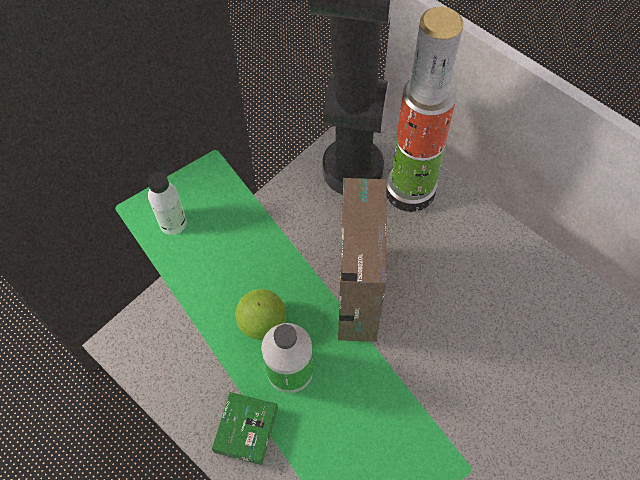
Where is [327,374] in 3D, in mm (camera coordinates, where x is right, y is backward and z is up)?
(11, -1079, -199)

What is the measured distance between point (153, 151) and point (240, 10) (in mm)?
1218

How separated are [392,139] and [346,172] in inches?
5.19

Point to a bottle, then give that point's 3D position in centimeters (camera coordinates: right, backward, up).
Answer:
(288, 357), at (-4.2, -96.7, -15.6)

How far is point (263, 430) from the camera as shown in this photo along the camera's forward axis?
1014 millimetres

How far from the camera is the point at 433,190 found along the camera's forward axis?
3.903 feet

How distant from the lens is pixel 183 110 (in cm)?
154.1

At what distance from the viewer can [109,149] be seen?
56.49 inches

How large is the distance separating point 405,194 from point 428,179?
58 mm

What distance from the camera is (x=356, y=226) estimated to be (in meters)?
0.956

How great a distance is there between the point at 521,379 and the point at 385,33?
1729 millimetres

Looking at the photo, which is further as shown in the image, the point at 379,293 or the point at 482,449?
the point at 482,449

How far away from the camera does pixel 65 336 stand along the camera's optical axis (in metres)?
1.744

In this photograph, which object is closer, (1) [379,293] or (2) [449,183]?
(1) [379,293]

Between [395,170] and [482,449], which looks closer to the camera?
[482,449]

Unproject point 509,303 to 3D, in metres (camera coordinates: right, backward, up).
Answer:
(0.294, -1.131, -0.098)

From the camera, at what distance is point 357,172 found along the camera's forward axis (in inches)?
47.18

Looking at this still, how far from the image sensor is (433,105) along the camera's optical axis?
99.4cm
